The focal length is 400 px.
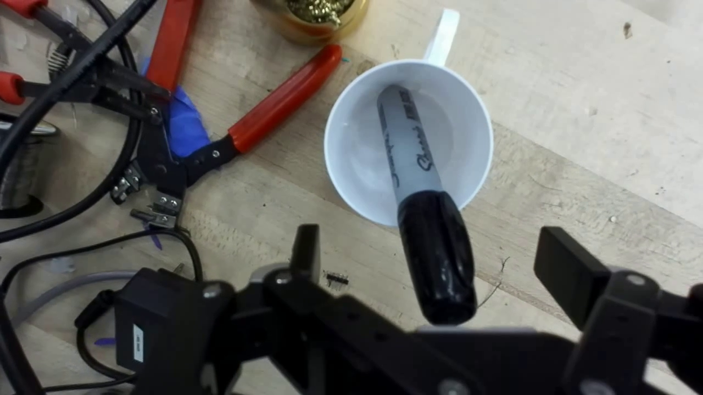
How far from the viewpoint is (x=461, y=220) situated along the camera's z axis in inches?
5.82

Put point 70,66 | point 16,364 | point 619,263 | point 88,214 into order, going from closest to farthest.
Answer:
point 16,364
point 70,66
point 619,263
point 88,214

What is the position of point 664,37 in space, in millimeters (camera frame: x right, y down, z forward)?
(179, -93, 233)

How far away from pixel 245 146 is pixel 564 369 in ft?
0.70

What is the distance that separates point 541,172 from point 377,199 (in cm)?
11.2

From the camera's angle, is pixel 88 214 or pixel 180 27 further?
pixel 88 214

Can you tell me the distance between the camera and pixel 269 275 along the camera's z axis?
11.6 cm

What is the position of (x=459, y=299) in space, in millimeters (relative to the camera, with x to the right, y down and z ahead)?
(35, 33, 132)

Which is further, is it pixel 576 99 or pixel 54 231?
pixel 54 231

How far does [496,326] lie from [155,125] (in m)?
0.26

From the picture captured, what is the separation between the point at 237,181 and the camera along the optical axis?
0.27 m

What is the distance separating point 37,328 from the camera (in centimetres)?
29.5

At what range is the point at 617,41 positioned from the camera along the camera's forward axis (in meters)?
0.23

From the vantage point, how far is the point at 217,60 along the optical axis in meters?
0.25

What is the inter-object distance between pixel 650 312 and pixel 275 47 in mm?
229

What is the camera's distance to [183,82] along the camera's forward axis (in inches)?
10.15

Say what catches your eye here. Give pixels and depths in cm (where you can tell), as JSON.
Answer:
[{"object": "white cup", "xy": [352, 175]}, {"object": "marker", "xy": [408, 143], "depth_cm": 18.6}]

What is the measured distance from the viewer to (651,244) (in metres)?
0.25
